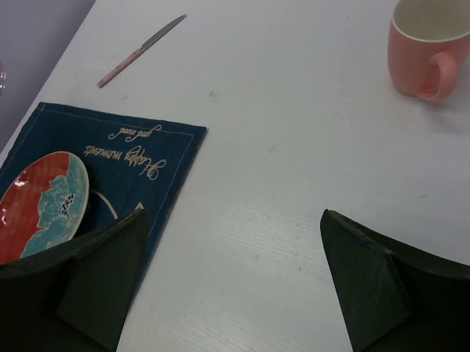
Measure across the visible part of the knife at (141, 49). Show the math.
True size ≈ 22.8 cm
Endpoints: (98, 86), (182, 15)
Size in pixels = sqrt((182 - 98)^2 + (86 - 15)^2) = 110 px
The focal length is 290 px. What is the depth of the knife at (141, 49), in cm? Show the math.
Distance from the camera = focal length * true size / size in pixels = 290 * 22.8 / 110 = 60.1 cm
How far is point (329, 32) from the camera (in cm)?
44.3
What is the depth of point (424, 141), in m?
0.33
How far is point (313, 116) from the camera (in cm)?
39.5
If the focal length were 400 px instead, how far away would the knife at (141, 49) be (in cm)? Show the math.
Distance from the camera = focal length * true size / size in pixels = 400 * 22.8 / 110 = 82.9 cm
